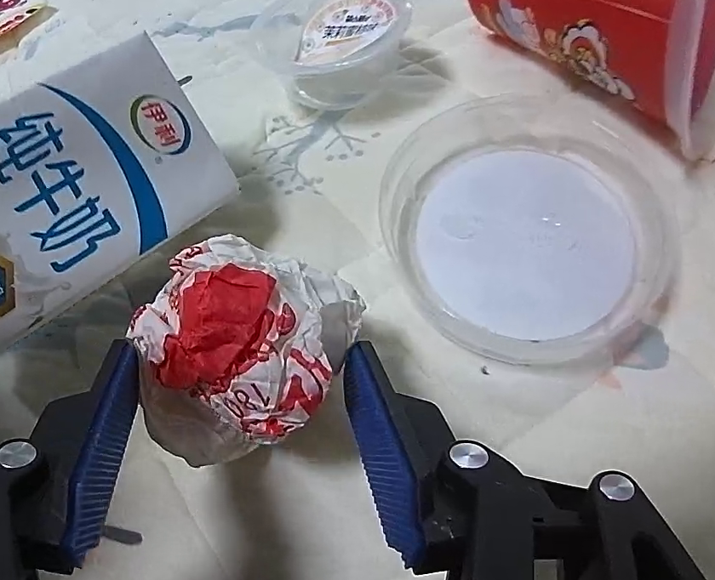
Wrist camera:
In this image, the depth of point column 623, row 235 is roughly 16.0 cm.
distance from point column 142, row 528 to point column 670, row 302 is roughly 17.0 cm
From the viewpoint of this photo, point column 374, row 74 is 21.3 cm away.
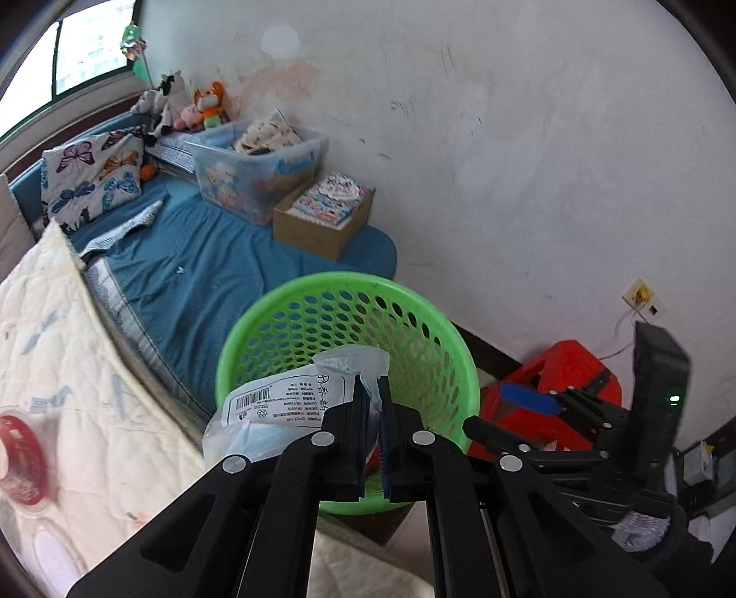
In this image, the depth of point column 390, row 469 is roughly 7.2 cm.
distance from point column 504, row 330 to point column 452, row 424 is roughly 75.2 cm
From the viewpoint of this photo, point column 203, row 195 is 85.8 cm away.
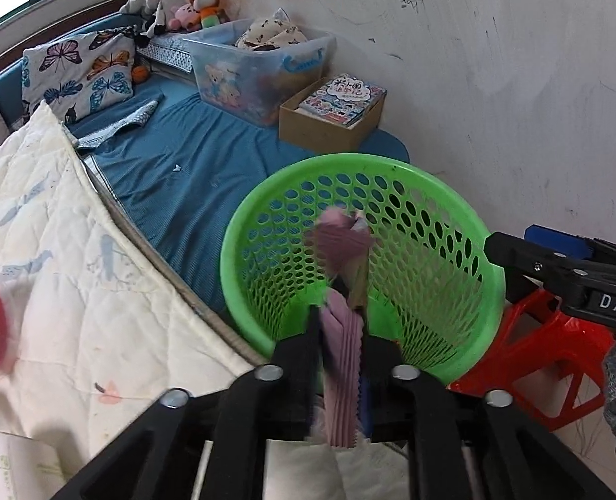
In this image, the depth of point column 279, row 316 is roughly 45.0 cm.
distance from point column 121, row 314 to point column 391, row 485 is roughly 20.2 cm
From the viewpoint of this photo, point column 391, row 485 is 13.0 cm away.
